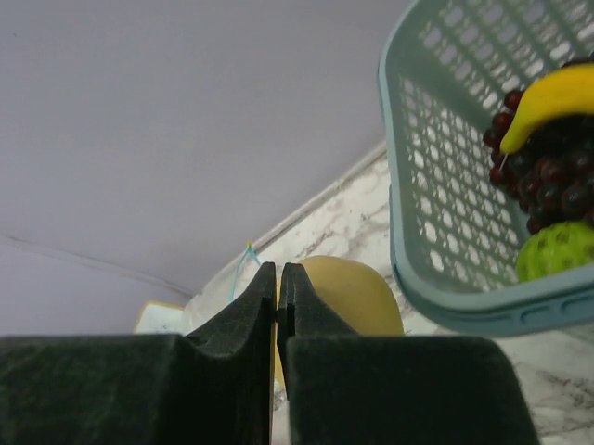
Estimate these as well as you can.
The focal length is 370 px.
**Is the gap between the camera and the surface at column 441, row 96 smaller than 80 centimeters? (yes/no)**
Yes.

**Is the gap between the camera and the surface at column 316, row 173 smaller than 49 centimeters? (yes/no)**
No.

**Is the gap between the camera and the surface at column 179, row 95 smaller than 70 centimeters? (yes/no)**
Yes.

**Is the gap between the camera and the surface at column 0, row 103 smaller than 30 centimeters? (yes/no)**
No.

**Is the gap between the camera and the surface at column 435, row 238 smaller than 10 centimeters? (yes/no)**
No.

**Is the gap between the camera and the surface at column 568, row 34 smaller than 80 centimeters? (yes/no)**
Yes.

